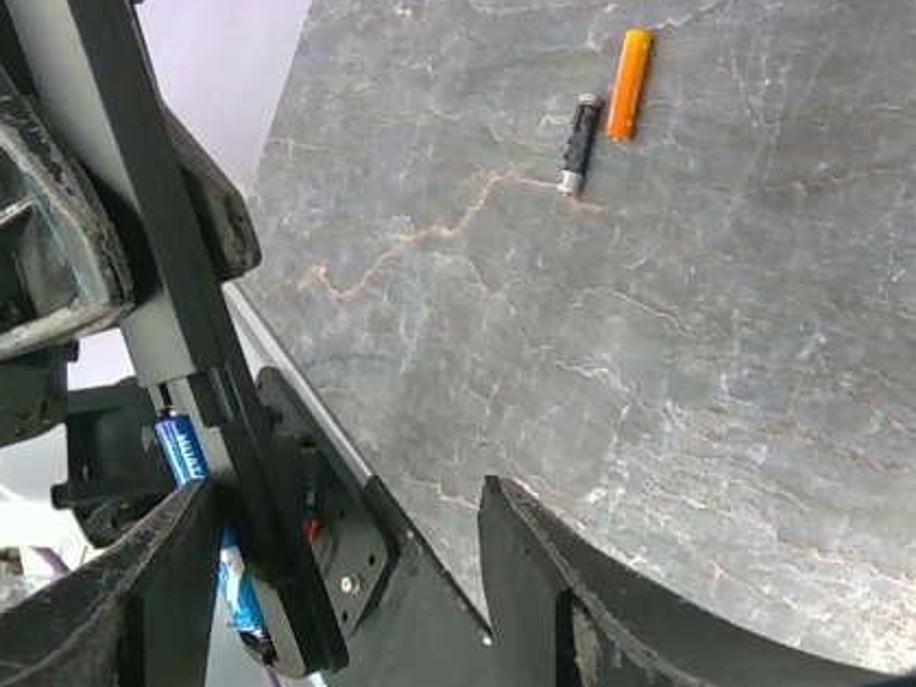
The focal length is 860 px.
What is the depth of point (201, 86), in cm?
66.3
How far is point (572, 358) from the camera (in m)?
0.362
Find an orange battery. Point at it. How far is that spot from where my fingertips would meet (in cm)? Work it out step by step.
Where the fingertips would meet: pixel (347, 494), depth ≈ 14.9 cm
Orange battery: pixel (637, 40), depth ≈ 34.0 cm
Ahead = object depth - fingertip depth = 34.0 - 14.9 = 19.1 cm
Right of the fingertips ≈ 11.4 cm
Down from the fingertips ≈ -15.8 cm
Distance = sqrt(ahead^2 + right^2 + down^2) = sqrt(19.1^2 + 11.4^2 + (-15.8)^2) = 27.3 cm
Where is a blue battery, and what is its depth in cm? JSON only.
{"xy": [177, 437], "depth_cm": 15.0}
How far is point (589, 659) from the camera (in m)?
0.079
